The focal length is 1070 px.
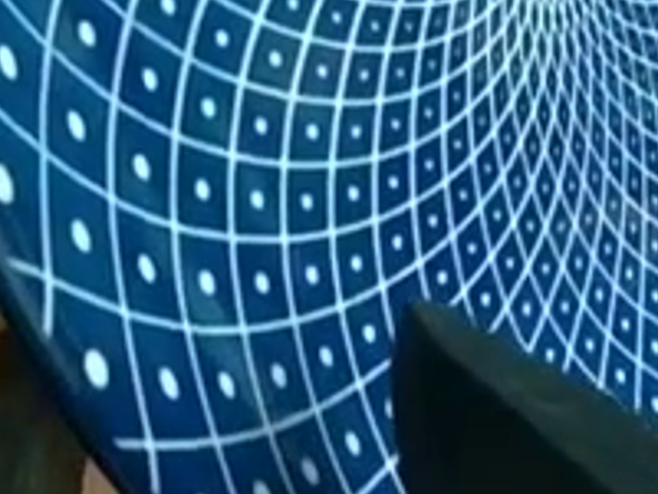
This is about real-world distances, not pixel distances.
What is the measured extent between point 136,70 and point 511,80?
0.072 m

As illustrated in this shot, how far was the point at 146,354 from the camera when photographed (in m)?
0.103

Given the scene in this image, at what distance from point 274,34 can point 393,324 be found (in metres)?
0.039

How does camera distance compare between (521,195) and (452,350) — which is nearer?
(452,350)

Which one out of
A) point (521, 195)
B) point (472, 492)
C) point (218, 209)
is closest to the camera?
point (472, 492)

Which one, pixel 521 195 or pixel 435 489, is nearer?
pixel 435 489

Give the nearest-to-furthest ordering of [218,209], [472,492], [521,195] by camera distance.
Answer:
[472,492], [218,209], [521,195]

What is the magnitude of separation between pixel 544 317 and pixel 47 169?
91 millimetres

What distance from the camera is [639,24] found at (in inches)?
7.64

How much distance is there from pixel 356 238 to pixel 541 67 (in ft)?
0.172

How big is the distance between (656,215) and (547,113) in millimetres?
33

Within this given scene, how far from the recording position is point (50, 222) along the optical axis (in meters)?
0.095

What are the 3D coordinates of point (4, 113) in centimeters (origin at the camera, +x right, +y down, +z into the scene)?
(-2.9, -1.2, 9.2)

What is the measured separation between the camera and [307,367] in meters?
0.124

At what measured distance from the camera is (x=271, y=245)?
12.3 cm

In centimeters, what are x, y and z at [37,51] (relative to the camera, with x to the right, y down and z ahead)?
(-2.7, -1.8, 9.7)

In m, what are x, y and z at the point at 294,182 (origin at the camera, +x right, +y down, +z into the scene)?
(-0.004, -0.008, 0.128)

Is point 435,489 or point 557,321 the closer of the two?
point 435,489

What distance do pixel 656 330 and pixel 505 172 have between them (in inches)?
1.75

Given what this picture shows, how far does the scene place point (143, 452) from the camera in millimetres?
100

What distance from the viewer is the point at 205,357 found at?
0.365ft

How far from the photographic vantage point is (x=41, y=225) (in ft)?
0.306

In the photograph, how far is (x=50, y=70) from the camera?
99mm
